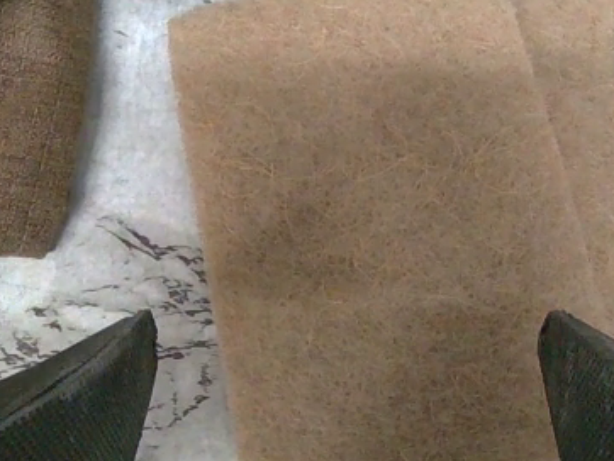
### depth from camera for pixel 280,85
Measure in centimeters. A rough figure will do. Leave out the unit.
19

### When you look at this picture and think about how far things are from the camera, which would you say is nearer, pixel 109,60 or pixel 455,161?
pixel 455,161

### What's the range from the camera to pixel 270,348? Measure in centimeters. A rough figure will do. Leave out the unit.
17

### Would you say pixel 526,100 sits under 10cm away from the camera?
No.

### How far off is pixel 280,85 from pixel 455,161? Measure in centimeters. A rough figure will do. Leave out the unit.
5

